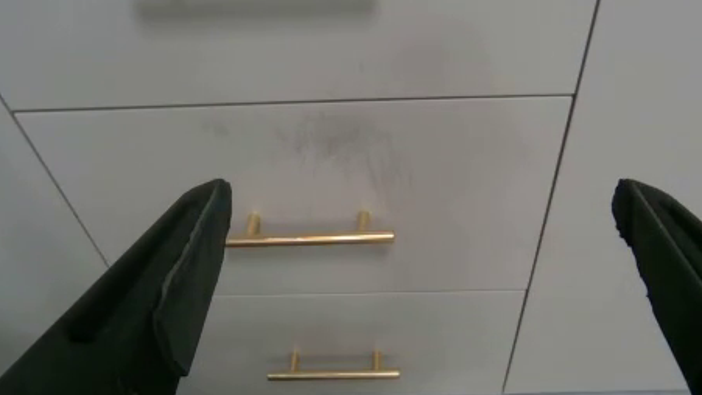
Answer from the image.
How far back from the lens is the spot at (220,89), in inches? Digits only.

13.1

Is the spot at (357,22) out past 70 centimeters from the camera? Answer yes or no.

no

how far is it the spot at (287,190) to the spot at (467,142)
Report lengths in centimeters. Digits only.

14.2

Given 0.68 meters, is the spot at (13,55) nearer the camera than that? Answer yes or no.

yes

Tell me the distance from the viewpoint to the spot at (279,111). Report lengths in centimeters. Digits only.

34.2

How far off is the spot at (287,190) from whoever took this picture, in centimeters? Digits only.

39.5

